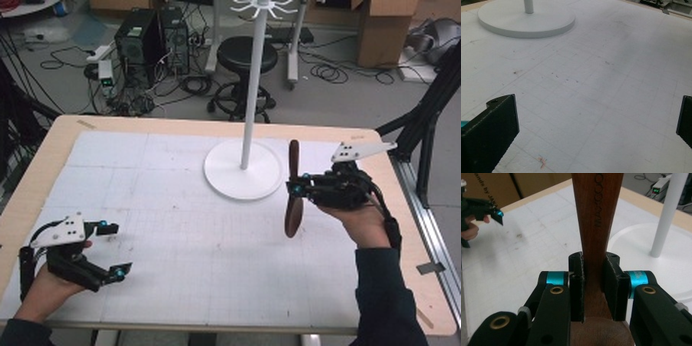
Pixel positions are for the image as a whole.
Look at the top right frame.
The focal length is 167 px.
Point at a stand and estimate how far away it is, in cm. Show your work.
Pixel: (527, 19)
Edges: (478, 19), (574, 19)
Size in pixels = 574 - 478 = 96 px
Actual size ≈ 19.4 cm
Distance from the camera = focal length * actual size / size in pixels = 167 * 19.4 / 96 = 33.7 cm
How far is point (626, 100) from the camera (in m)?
0.222
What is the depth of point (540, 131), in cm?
17.4
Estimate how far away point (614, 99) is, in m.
0.220
